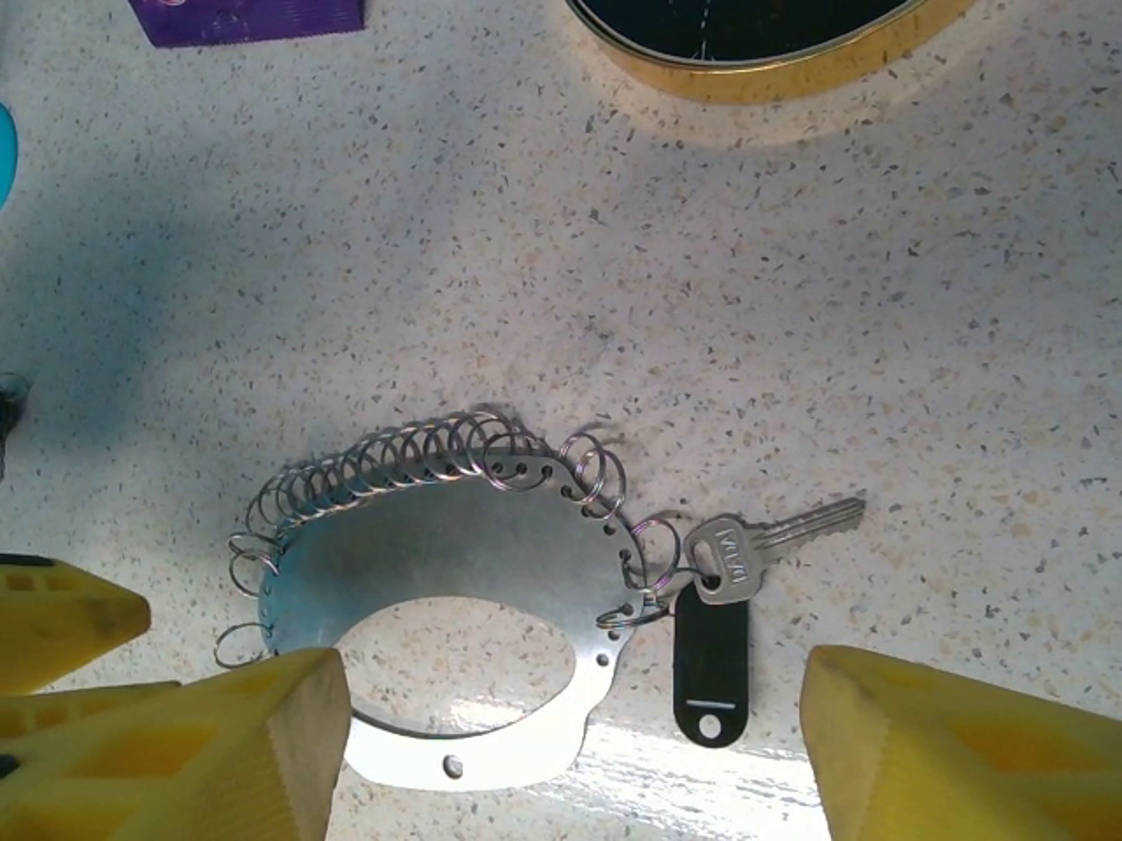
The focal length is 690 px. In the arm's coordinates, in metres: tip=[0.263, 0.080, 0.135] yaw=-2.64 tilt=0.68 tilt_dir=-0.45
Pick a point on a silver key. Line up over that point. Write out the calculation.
Silver key: pixel (754, 549)
Where the gripper would land: (749, 570)
Gap right in the picture: about 0.001 m
Gap up in the picture: about 0.006 m
Picture right, in the arm's axes = (cos(yaw), sin(yaw)) = (cos(-2.64), sin(-2.64)) = (-0.877, -0.481)
Picture up, in the arm's axes = (-sin(yaw), cos(yaw)) = (0.481, -0.877)
Move = gap right * picture right + gap up * picture up = 0.001 * (-0.877, -0.481) + 0.006 * (0.481, -0.877) = (0.002, -0.006) m
Target = tip + move = (0.263, 0.080) + (0.002, -0.006) = (0.265, 0.074) m
Distance to move = sqrt(0.002^2 + (-0.006)^2) = 0.006 m
Lined up already (within 0.02 m)? 0.006 < 0.02, so yes
